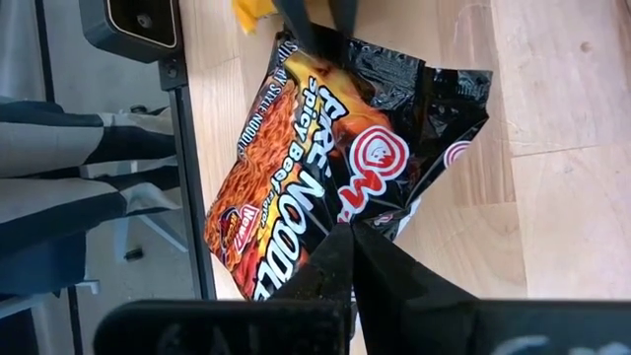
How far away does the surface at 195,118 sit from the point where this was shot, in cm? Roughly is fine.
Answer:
The camera is 22cm from the surface at 195,118.
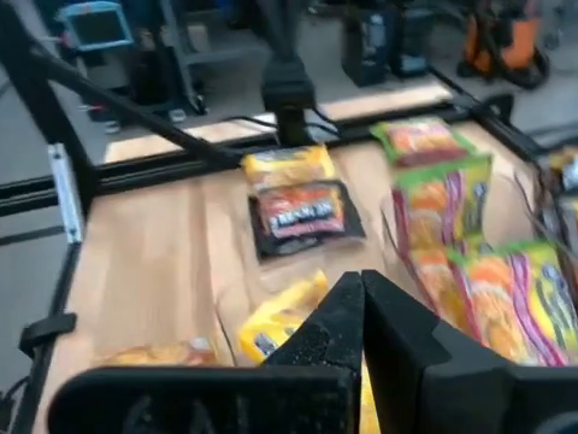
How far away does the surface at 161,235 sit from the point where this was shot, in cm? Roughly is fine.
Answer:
The camera is 59cm from the surface at 161,235.
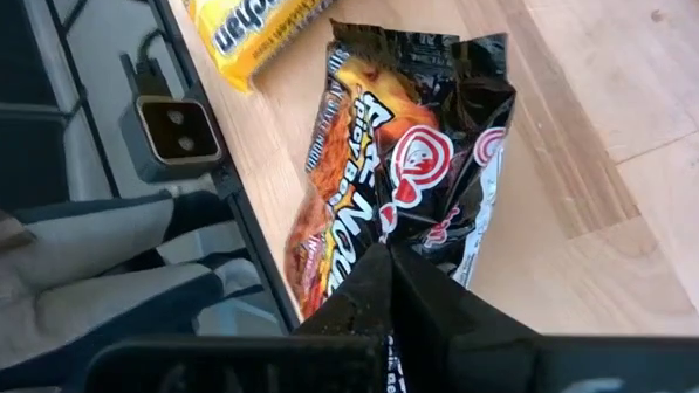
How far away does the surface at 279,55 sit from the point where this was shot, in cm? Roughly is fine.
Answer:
The camera is 22cm from the surface at 279,55.
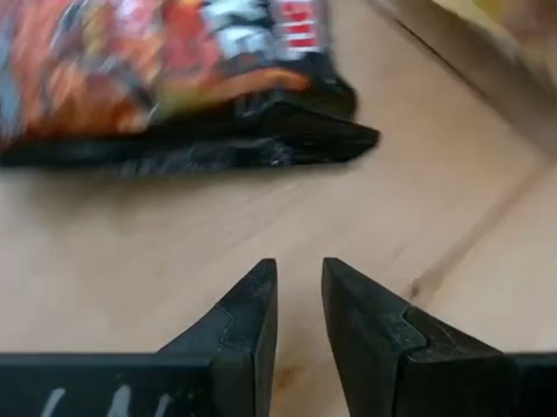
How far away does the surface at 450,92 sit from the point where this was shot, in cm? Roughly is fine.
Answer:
The camera is 16cm from the surface at 450,92.
